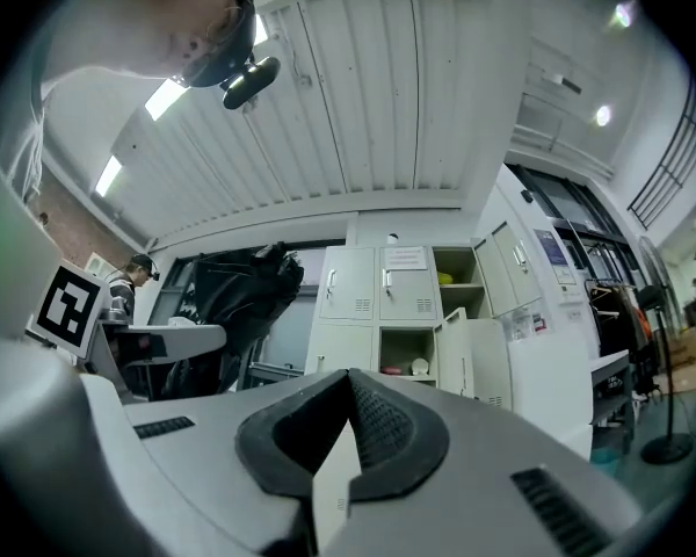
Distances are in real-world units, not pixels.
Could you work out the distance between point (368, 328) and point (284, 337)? 46.8 in
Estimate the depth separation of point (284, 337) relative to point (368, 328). 34.3 in
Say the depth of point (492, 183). 49.1 in
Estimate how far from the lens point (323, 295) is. 35.4 in
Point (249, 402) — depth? 2.3 in
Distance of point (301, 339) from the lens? 63.0 in
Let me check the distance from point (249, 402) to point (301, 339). 66.2 in
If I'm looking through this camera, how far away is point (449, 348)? 21.2 in
